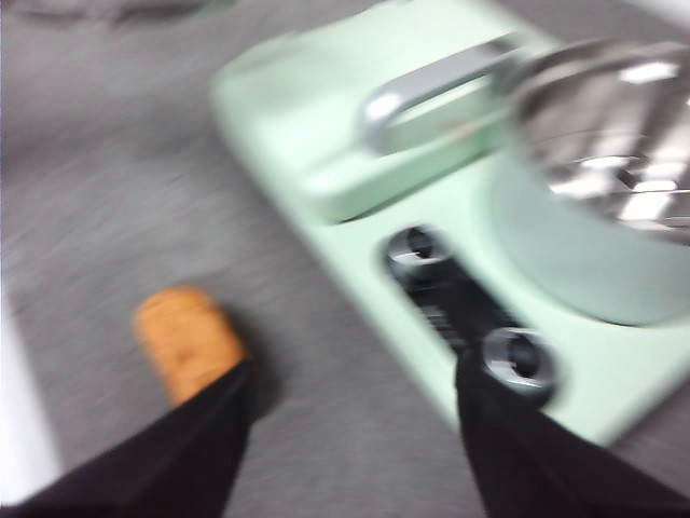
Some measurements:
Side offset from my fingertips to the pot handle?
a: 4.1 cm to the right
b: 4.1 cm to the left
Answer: a
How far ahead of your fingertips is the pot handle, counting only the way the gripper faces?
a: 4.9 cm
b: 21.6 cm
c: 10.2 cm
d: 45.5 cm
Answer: b
